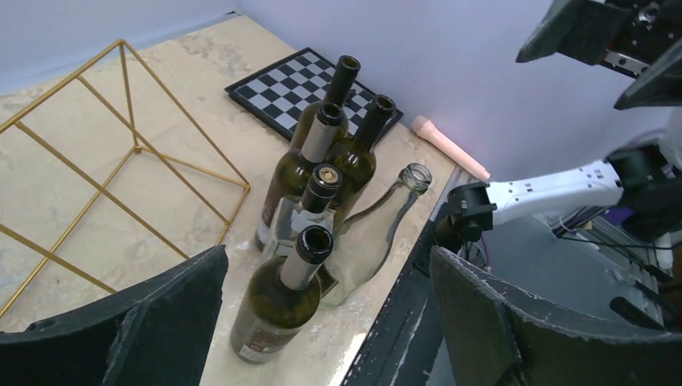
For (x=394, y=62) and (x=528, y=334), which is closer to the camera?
(x=528, y=334)

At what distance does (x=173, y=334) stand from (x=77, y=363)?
0.037 metres

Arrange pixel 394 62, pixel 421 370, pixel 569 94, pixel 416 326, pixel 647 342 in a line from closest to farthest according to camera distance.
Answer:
pixel 647 342, pixel 421 370, pixel 416 326, pixel 569 94, pixel 394 62

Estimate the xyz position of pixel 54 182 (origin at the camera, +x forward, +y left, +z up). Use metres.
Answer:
(0.503, 0.431, 0.021)

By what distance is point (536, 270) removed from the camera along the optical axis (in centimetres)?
74.4

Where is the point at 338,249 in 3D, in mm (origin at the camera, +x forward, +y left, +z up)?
(434, 10, -67)

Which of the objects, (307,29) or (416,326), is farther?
(307,29)

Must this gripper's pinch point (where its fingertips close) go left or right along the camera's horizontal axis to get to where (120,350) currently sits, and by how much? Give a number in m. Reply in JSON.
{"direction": "left", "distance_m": 0.042}

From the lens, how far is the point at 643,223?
2.886ft

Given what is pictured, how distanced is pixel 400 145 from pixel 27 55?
73.3 centimetres

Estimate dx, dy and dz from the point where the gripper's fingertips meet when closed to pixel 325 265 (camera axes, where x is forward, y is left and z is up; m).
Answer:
(0.306, 0.020, -0.067)

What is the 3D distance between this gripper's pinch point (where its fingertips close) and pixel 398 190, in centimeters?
21.4

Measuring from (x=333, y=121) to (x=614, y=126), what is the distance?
2.146 feet

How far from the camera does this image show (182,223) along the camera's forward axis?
53.8 cm

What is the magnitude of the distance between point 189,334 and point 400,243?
582mm

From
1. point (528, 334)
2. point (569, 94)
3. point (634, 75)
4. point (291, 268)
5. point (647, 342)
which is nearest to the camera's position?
point (647, 342)

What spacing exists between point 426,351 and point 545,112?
56.0cm

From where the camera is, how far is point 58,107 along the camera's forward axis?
0.575 meters

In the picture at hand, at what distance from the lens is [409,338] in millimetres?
554

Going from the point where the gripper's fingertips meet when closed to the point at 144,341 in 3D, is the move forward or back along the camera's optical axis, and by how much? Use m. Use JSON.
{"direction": "back", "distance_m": 0.063}

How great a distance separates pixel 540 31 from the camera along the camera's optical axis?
30.4cm

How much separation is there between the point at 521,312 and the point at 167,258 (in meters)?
0.520

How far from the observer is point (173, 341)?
100 millimetres

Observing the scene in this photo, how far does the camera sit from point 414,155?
843mm

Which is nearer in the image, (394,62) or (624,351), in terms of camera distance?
(624,351)

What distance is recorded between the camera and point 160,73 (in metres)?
0.701

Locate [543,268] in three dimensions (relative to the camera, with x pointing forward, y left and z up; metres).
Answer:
(0.757, -0.435, -0.159)
